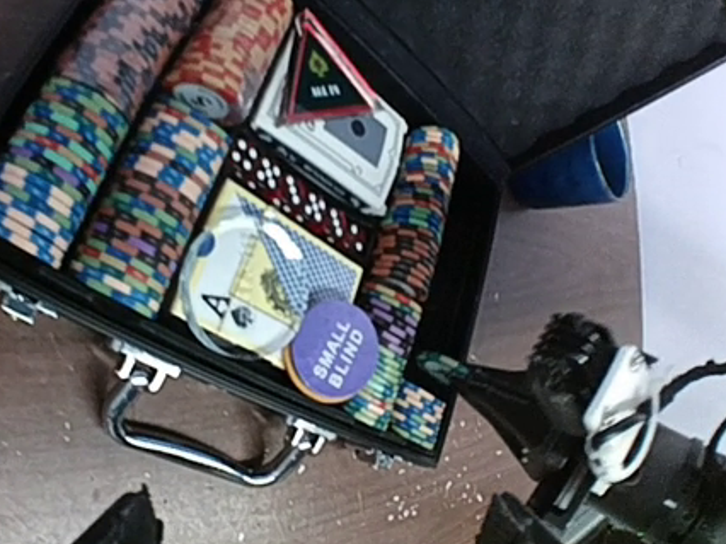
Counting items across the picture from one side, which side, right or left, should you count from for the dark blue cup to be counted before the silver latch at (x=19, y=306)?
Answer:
right
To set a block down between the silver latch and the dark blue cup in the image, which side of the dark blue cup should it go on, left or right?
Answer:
left
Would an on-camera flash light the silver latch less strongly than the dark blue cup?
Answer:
no
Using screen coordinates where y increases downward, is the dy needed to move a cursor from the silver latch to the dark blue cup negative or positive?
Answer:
negative
